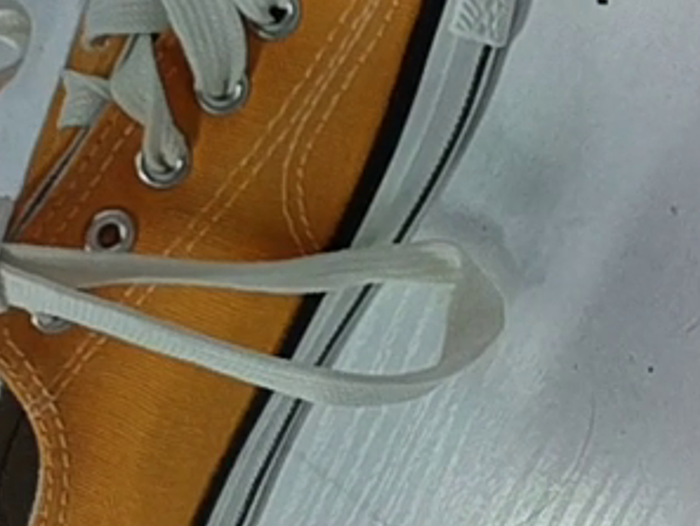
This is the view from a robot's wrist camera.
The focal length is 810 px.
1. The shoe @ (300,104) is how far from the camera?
14.0 cm
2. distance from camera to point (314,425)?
18.5 cm
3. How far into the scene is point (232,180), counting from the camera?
14.4 cm
